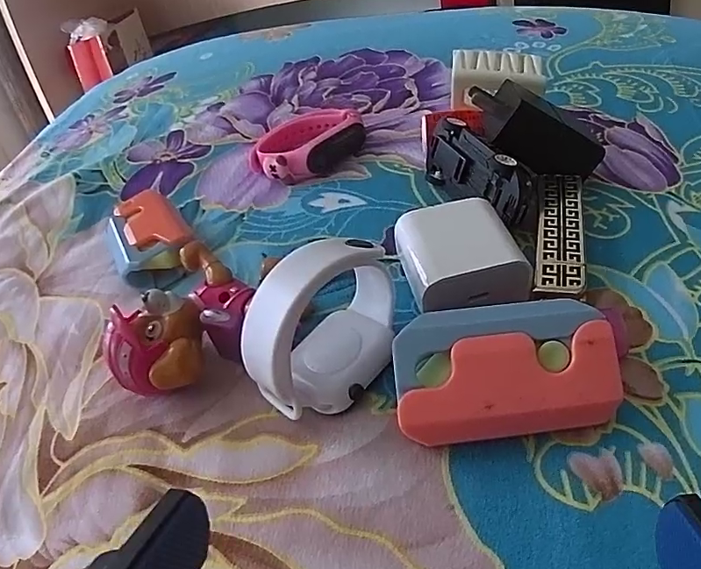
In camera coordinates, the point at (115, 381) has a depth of 21.4cm.
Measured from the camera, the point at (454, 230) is 20.0cm away.
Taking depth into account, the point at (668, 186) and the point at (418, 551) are 21.7cm apart.
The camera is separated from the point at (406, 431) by 15.5cm.
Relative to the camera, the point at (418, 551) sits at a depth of 14.1cm.
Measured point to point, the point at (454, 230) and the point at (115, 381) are 15.4cm apart.
